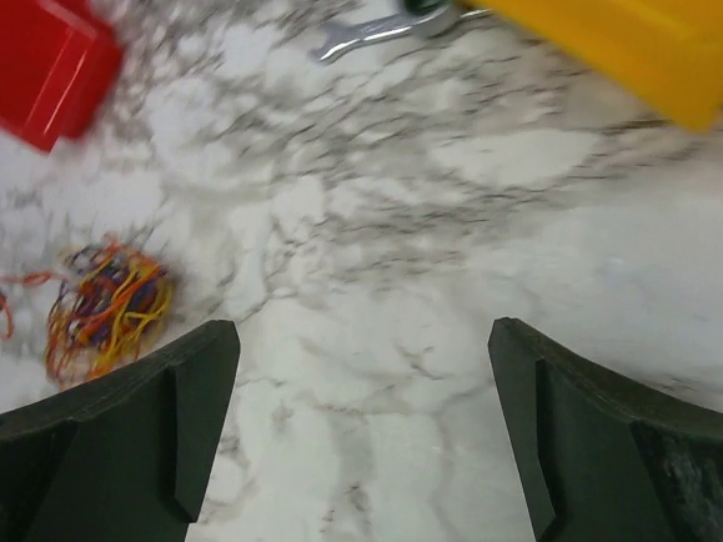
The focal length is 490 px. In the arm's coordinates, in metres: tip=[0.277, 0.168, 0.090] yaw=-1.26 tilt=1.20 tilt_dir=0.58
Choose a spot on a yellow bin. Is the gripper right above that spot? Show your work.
Yellow bin: at (674, 31)
Going straight down, the gripper lands at: (468, 346)
Error right in the picture ~ 0.092 m
Error up in the picture ~ 0.081 m
Picture right, in the arm's axes = (cos(yaw), sin(yaw)) = (cos(-1.26), sin(-1.26)) = (0.306, -0.952)
Picture up, in the arm's axes = (-sin(yaw), cos(yaw)) = (0.952, 0.306)
Move = error right * picture right + error up * picture up = 0.092 * (0.306, -0.952) + 0.081 * (0.952, 0.306) = (0.105, -0.063) m
New position = tip + move = (0.277, 0.168) + (0.105, -0.063) = (0.382, 0.105) m
Distance to move = sqrt(0.105**2 + (-0.063)**2) = 0.122 m
Lined up (within 0.02 m)? 0.122 >= 0.02, so no
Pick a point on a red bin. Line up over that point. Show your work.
Red bin: at (61, 63)
Going straight down, the gripper lands at: (468, 346)
Error right in the picture ~ -0.326 m
Error up in the picture ~ 0.248 m
Picture right, in the arm's axes = (cos(yaw), sin(yaw)) = (cos(-1.26), sin(-1.26)) = (0.306, -0.952)
Picture up, in the arm's axes = (-sin(yaw), cos(yaw)) = (0.952, 0.306)
Move = error right * picture right + error up * picture up = -0.326 * (0.306, -0.952) + 0.248 * (0.952, 0.306) = (0.136, 0.386) m
New position = tip + move = (0.277, 0.168) + (0.136, 0.386) = (0.413, 0.554) m
Distance to move = sqrt(0.136**2 + 0.386**2) = 0.409 m
Lined up already (within 0.02 m)? 0.409 >= 0.02, so no
